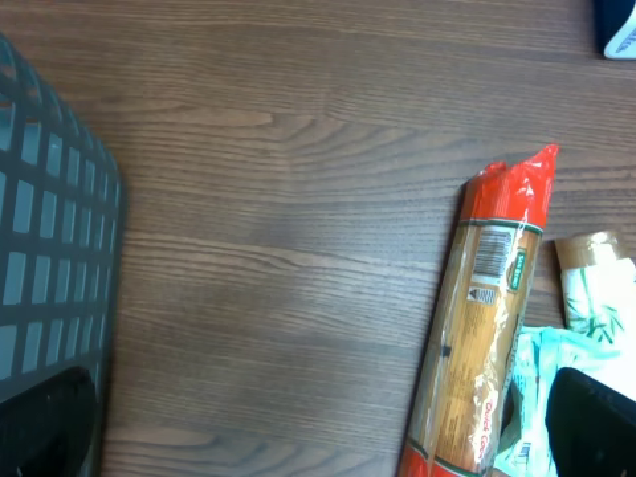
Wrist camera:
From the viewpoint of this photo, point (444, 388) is 12.4 inches away.
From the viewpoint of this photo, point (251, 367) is 14.2 inches away.
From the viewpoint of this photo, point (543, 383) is 13.0 inches away.
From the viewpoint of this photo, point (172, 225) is 14.8 inches away.
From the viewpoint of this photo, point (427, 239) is 14.7 inches away.
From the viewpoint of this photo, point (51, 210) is 9.4 inches away.
